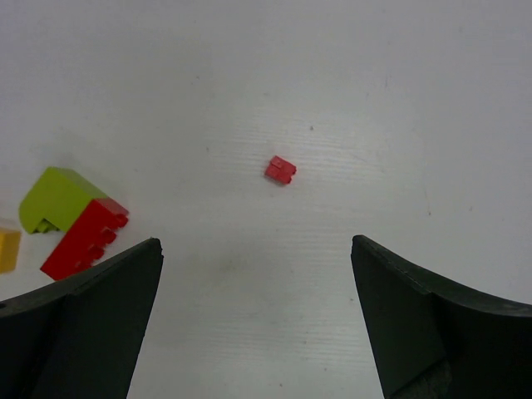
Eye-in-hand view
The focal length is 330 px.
Give the horizontal offset in the image from the fingertips to the yellow brick at <10, 237>. (Unit: metres) -> left 0.192
How far to go forward till I'm level with the yellow brick at <10, 237> (metres)? Digits only. -> 0.059
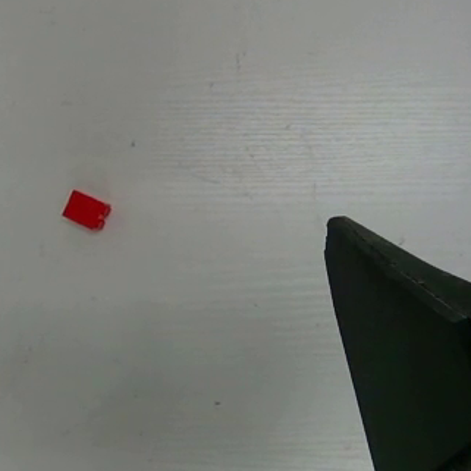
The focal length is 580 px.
Give the horizontal offset in the image from the fingertips to the small red lego at <88, 212>. (Unit: metres) -> left 0.042
How far to go forward till I'm level with the small red lego at <88, 212> (metres)? Digits only. -> 0.100
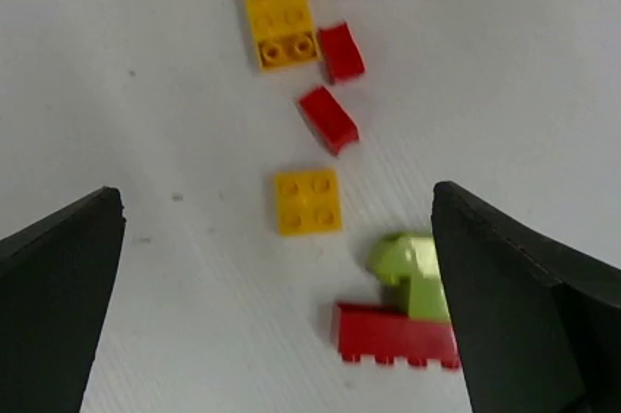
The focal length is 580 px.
Give the horizontal offset in the image from the fingertips to the yellow brick at <309, 194>. (Unit: metres) -> right 0.012
How far to go forward till I'm level with the yellow brick at <309, 194> (metres)? Digits only. -> 0.077
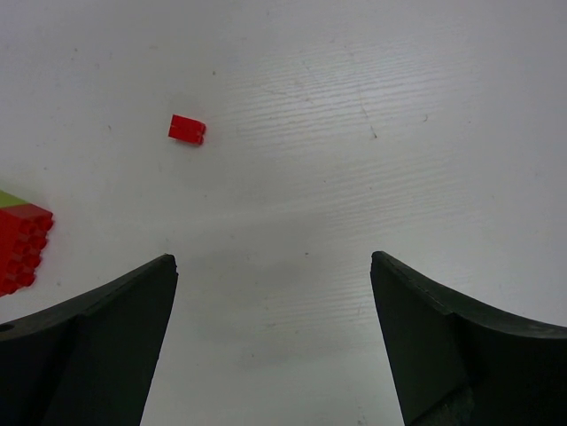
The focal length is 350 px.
Give the horizontal offset in the image from the fingertips to the green brick at <9, 200>. (Unit: metres) -> left 0.199
How far to go forward till I'm level with the green brick at <9, 200> (metres)? Digits only. -> 0.093
